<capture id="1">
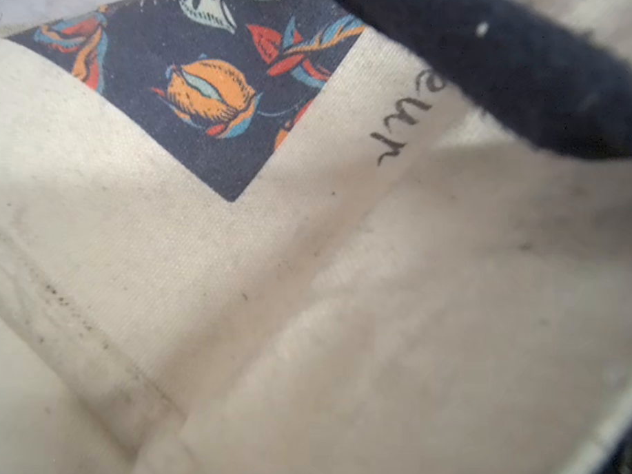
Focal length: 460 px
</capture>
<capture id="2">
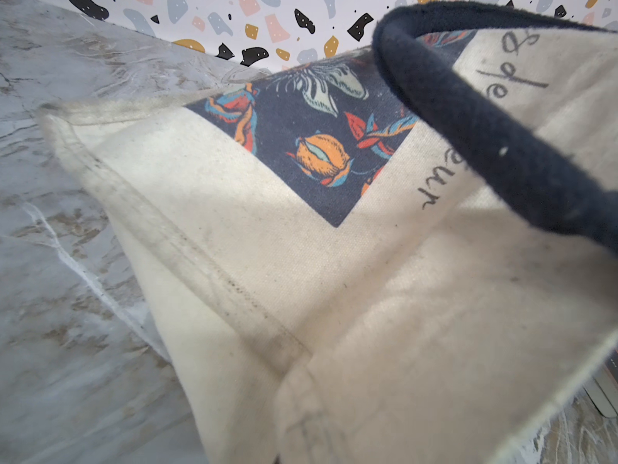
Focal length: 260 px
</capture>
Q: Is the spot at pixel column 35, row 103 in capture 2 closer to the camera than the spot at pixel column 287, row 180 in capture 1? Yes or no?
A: No
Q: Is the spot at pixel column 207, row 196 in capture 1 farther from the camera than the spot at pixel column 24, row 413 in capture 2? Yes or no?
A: No
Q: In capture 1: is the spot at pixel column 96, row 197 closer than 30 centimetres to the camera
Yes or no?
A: Yes
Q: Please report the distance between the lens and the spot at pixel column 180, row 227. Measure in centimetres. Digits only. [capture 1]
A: 12.5
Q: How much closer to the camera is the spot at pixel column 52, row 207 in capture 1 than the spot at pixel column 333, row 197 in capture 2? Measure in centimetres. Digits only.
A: 2.2
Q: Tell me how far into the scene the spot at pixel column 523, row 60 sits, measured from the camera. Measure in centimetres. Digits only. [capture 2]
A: 11.1
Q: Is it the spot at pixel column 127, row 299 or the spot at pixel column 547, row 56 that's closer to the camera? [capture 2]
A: spot at pixel column 547, row 56
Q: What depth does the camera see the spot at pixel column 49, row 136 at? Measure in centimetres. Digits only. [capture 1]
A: 12.3
